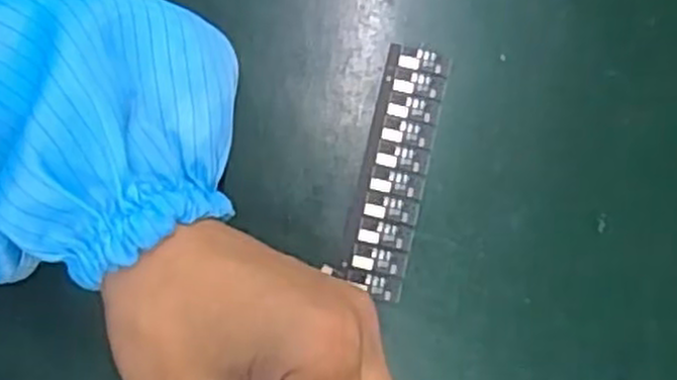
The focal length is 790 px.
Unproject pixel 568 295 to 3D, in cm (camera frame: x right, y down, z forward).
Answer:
(8.8, 4.0, 30.8)

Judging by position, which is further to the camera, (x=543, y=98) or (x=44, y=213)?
(x=543, y=98)

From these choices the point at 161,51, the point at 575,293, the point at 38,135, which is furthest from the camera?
the point at 575,293

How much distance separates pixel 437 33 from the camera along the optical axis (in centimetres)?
31.9

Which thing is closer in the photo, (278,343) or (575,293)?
(278,343)

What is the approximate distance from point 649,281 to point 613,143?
2.18 inches

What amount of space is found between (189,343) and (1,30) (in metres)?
0.111

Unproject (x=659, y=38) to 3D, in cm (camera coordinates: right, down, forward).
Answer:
(13.1, -6.2, 32.7)

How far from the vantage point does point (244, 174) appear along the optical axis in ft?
1.016

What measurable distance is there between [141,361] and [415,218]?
0.392ft

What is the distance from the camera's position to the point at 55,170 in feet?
0.749

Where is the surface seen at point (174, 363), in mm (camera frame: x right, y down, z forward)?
(-49, 51, 234)

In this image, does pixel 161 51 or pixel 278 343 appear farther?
pixel 161 51

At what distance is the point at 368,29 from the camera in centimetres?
31.7

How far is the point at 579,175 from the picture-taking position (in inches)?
12.38

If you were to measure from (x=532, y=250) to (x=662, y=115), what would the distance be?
7.7 cm

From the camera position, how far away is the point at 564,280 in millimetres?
308

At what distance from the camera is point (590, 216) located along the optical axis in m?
0.312

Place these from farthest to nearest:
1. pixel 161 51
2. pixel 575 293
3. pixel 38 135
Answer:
pixel 575 293, pixel 161 51, pixel 38 135

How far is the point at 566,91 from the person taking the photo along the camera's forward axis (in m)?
0.320

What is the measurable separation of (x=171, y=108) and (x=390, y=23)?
104mm

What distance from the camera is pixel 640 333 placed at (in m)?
0.310

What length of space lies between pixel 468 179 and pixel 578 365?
81 millimetres
